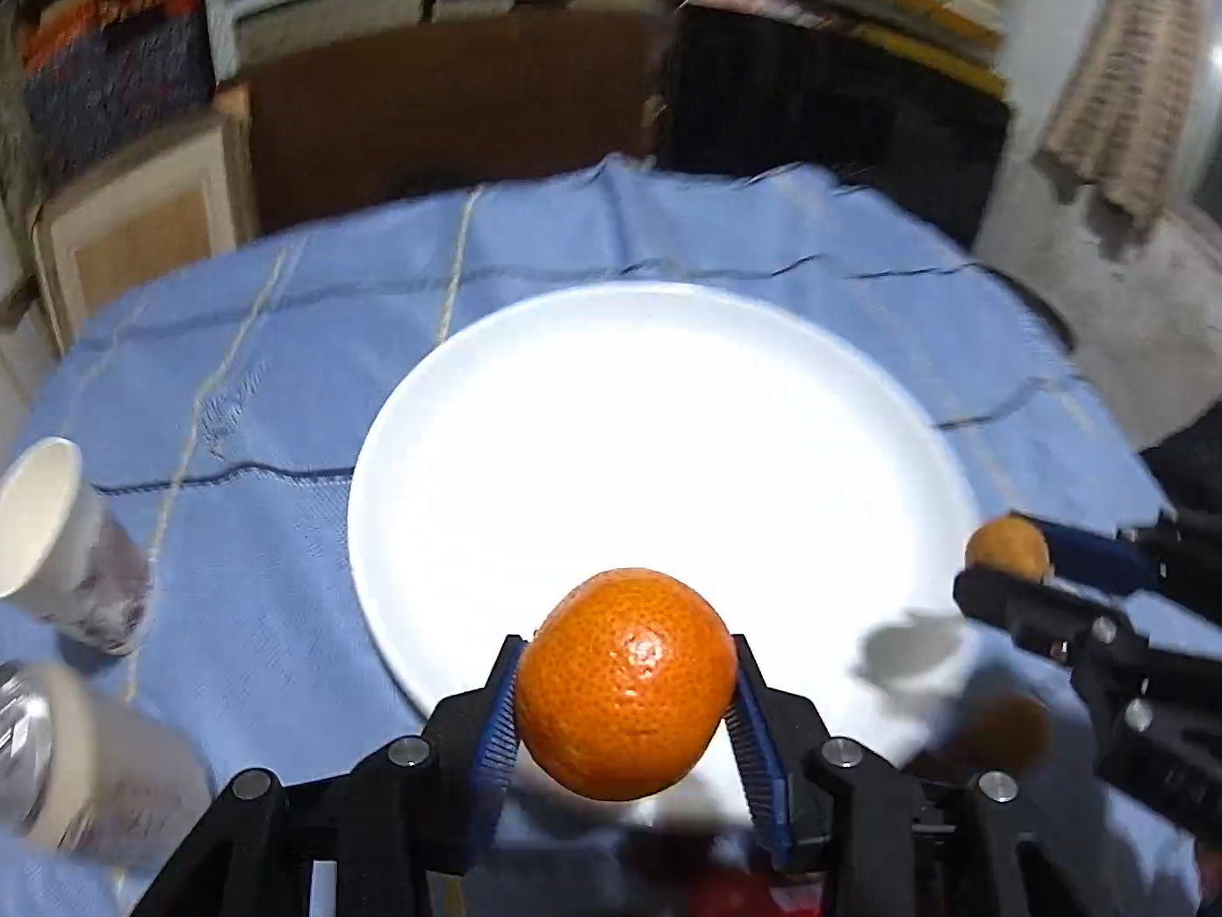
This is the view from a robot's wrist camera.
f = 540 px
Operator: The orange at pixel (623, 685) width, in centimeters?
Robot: 3.7
